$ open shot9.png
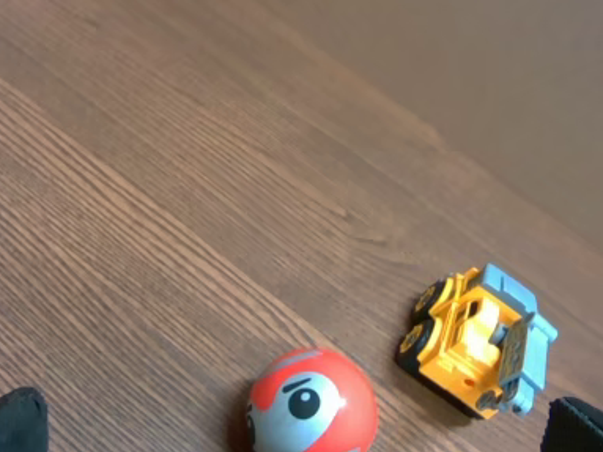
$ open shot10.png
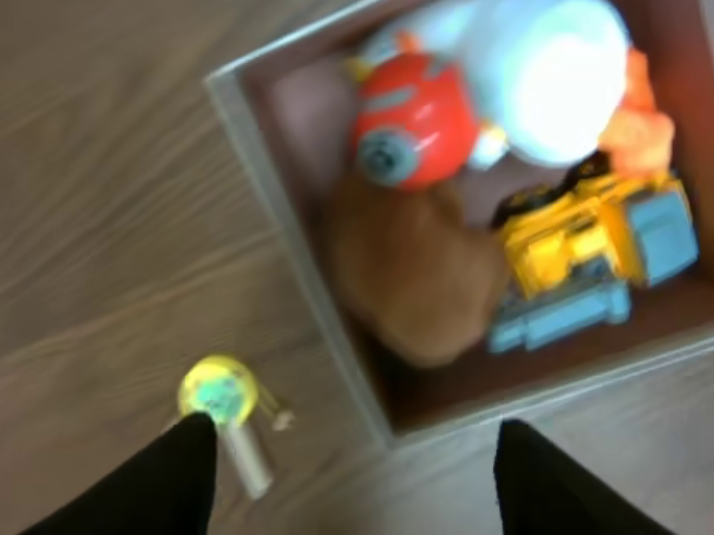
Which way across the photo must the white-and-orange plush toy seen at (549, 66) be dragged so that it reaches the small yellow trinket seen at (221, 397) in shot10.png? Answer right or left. left
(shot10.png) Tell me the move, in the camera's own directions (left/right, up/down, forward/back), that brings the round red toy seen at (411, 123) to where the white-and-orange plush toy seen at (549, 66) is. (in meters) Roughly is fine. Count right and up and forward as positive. [+0.06, +0.02, +0.00]
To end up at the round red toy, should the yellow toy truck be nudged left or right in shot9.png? left
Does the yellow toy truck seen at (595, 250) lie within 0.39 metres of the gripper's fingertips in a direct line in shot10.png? Yes
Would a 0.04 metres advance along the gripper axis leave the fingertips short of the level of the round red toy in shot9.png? Yes
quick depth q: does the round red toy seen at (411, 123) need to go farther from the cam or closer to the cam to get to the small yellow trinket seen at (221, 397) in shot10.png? farther
